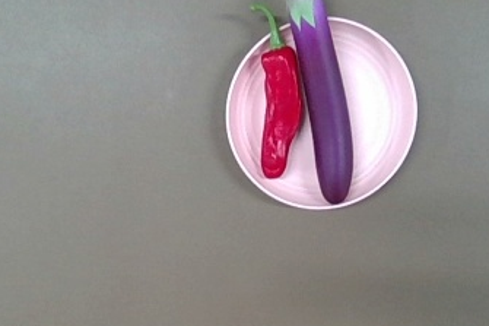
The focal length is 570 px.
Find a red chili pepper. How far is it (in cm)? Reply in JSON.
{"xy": [279, 62], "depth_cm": 56.9}
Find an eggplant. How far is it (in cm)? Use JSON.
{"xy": [324, 91], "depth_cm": 56.1}
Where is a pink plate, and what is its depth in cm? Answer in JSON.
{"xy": [377, 76], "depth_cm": 59.7}
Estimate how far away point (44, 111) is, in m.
0.632
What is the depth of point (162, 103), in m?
0.624
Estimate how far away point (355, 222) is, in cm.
63.6
